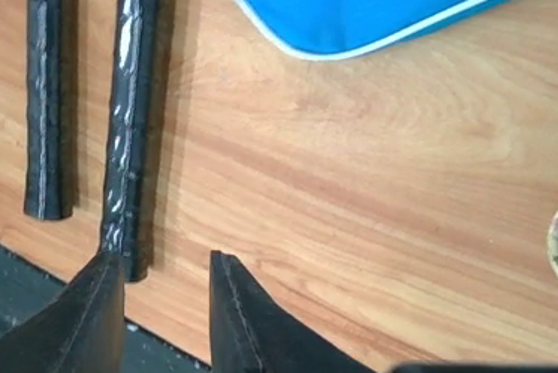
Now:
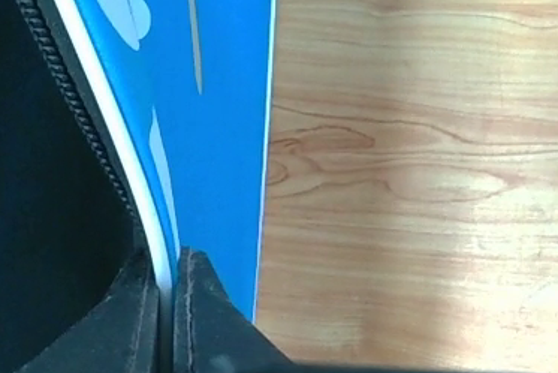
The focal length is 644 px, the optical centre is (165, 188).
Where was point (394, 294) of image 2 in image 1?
out of view
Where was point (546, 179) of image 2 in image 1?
out of view
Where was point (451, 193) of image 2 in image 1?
out of view
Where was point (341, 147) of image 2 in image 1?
out of view
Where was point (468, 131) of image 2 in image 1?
out of view
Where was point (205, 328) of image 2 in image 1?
on the gripper
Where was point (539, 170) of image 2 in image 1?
out of view
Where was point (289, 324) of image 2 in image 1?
out of view
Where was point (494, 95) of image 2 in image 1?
out of view
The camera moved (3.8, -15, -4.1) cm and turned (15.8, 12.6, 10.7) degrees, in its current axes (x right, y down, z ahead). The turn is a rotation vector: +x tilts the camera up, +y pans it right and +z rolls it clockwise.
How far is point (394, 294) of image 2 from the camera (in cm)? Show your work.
Match in image 1: out of view, so can't triangulate
Depth ≈ 26.4 cm
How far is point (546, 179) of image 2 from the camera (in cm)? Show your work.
Match in image 1: out of view, so can't triangulate
Depth ≈ 23.9 cm
